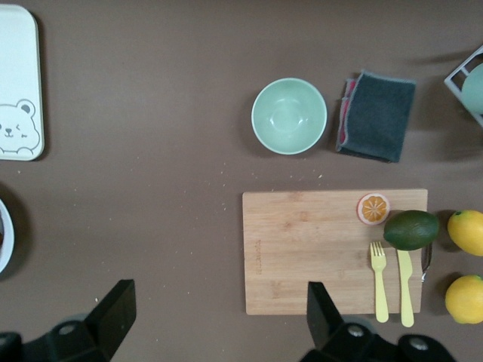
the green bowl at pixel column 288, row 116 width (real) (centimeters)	12
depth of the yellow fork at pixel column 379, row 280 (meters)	0.53
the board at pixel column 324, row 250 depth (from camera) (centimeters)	53
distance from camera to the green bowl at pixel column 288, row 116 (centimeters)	50
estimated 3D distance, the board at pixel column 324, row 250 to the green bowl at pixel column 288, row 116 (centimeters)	25
